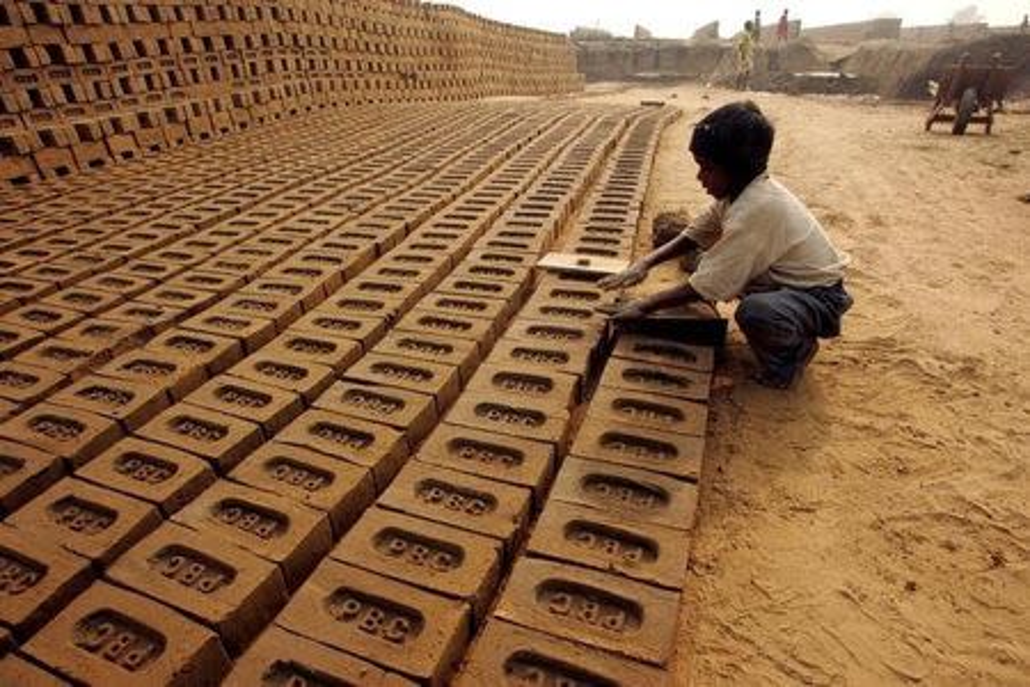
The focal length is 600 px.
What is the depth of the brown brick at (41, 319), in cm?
307.8
